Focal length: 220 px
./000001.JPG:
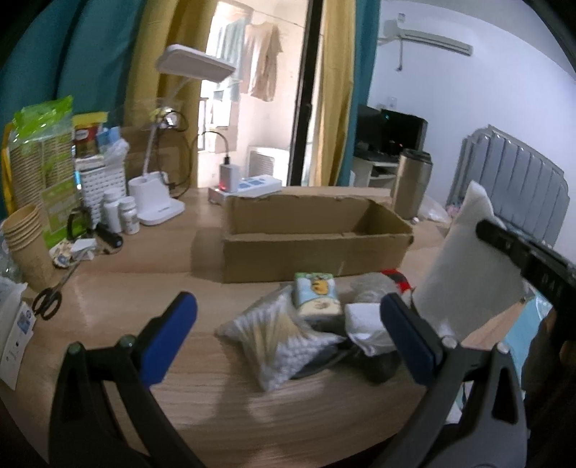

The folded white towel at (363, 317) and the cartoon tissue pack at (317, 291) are 7.4 cm apart.
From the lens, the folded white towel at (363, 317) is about 16.2 cm away.
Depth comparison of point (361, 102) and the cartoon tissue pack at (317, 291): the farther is point (361, 102).
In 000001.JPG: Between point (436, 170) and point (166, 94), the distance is 221.6 cm.
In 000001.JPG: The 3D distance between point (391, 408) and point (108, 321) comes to 29.6 cm.
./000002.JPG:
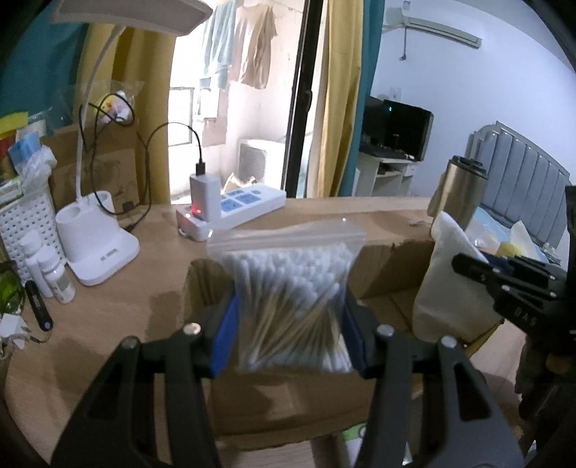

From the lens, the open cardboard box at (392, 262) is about 20.7 cm away.
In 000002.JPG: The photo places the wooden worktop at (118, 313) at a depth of 16.1 cm.
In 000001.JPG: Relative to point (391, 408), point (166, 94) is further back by 33.0 cm.
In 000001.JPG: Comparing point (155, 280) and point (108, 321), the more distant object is point (155, 280).
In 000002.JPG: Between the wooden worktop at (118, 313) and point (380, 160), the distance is 128.2 cm.
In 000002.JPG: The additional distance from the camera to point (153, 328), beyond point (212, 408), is 5.1 cm.
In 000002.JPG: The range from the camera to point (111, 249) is 21.6 cm.
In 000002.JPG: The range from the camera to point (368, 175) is 118.3 cm.
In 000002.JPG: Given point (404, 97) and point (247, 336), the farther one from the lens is point (404, 97).
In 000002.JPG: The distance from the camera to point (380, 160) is 112.0 cm.
